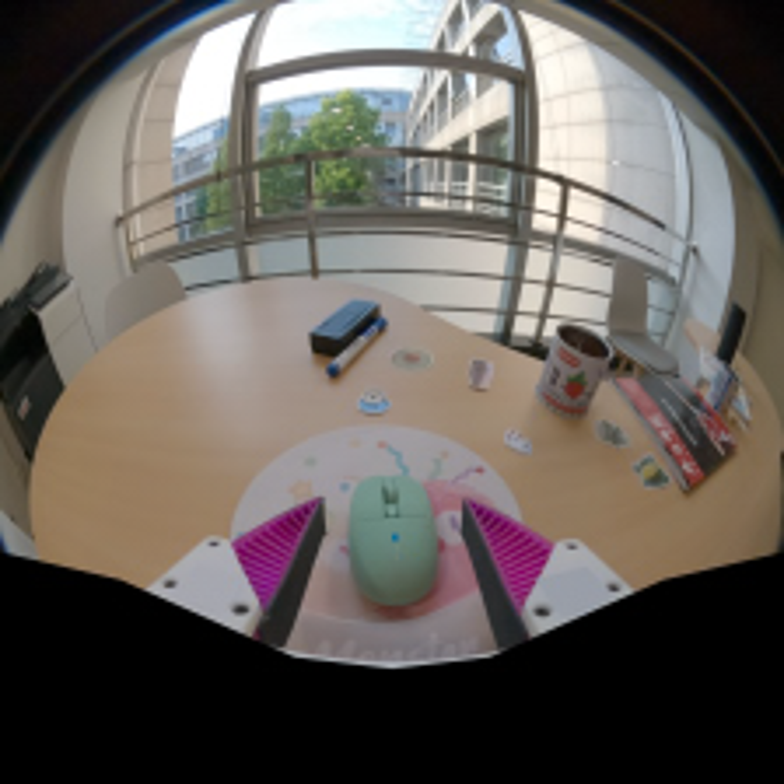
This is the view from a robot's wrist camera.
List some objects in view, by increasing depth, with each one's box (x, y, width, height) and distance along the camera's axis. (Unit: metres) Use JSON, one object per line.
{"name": "round mouse pad", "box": [231, 424, 291, 238], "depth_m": 0.147}
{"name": "green computer mouse", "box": [350, 476, 88, 130], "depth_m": 0.171}
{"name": "white mug", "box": [536, 322, 76, 94], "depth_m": 0.266}
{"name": "small sticker", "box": [504, 430, 28, 25], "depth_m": 0.283}
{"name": "small sticker", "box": [595, 420, 35, 28], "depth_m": 0.289}
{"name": "small sticker", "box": [357, 388, 35, 28], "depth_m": 0.329}
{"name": "small sticker", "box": [469, 360, 25, 28], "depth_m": 0.371}
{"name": "round mouse pad", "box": [392, 350, 42, 21], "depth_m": 0.393}
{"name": "black eraser", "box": [308, 301, 74, 56], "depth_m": 0.406}
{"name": "gray chair", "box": [606, 259, 73, 115], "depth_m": 1.122}

